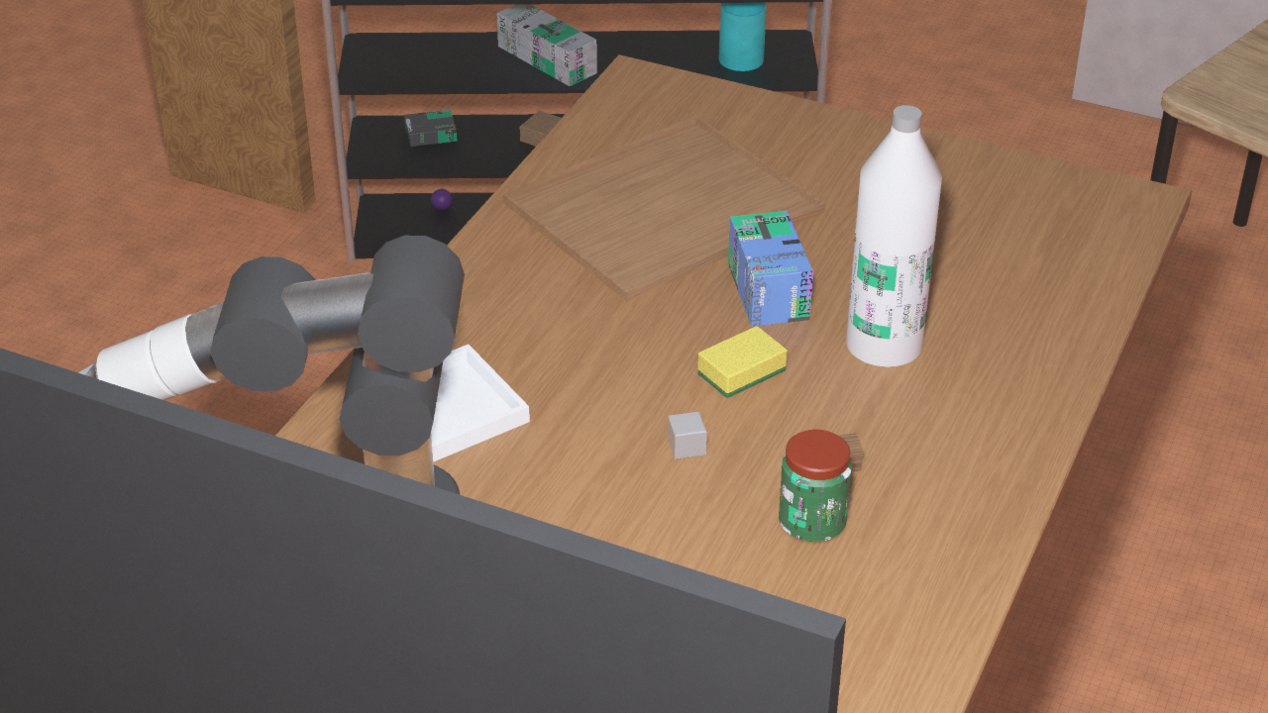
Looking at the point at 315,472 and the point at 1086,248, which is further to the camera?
the point at 1086,248

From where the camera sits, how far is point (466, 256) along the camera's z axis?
99.88 inches

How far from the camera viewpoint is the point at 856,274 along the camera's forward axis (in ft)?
7.64

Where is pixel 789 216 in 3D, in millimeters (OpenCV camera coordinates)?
(184, -167, 2482)

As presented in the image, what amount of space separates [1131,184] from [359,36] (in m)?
1.79

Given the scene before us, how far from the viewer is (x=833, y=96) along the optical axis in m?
4.52

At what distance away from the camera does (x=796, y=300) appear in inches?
95.24

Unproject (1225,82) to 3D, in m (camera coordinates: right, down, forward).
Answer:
(1.047, -0.485, 3.692)

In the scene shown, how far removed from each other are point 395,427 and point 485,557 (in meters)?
0.68

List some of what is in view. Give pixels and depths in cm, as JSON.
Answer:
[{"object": "jar", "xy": [815, 485], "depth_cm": 209.5}, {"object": "box", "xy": [770, 268], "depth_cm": 240.0}]

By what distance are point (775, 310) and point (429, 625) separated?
106.6 cm

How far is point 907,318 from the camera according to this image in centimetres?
233.5

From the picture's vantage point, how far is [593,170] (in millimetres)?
2680

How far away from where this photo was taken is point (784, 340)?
94.96 inches

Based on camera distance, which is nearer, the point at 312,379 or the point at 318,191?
the point at 312,379

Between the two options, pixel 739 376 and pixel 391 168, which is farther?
pixel 391 168

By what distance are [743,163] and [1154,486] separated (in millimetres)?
1223

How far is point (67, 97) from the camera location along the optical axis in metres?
4.51
